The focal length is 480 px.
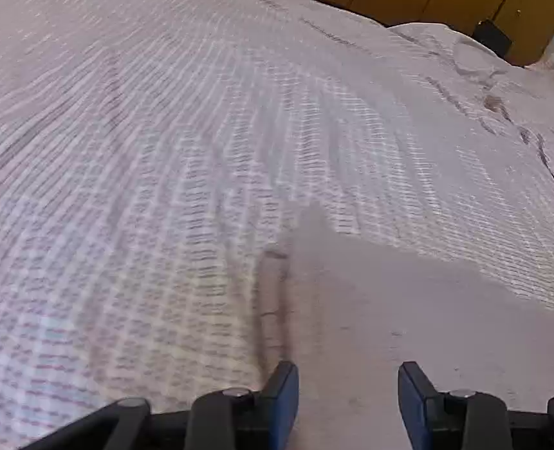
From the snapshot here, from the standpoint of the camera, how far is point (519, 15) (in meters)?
2.370

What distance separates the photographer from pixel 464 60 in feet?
3.922

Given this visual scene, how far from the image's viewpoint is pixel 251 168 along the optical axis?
370 mm

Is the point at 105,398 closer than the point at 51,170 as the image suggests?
Yes

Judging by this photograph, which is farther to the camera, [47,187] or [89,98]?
[89,98]

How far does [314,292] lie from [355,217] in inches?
4.70

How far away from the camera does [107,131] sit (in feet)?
1.117

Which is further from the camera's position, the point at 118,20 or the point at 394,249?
the point at 118,20

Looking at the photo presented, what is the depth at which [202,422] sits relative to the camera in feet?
0.289

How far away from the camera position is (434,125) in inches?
26.59

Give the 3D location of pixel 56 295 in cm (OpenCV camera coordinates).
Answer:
(-10.8, 3.2, 21.2)

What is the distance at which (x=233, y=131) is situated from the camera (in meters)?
0.410

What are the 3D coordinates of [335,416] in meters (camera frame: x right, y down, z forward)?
(0.024, 0.084, 0.197)

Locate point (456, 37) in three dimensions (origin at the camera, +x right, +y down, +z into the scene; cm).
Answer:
(49.2, -54.7, 122.4)

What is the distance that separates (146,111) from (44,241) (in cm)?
18.2

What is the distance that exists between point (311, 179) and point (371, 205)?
5.6cm

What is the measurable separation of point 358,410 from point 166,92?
336 millimetres

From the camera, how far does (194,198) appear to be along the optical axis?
0.312 meters

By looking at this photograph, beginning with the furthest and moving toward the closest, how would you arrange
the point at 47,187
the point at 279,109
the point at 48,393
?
the point at 279,109 > the point at 47,187 > the point at 48,393

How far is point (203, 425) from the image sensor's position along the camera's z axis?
87 millimetres

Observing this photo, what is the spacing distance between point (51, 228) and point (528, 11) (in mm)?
2921

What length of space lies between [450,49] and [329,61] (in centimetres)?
64.0

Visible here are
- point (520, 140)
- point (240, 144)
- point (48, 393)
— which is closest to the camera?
point (48, 393)
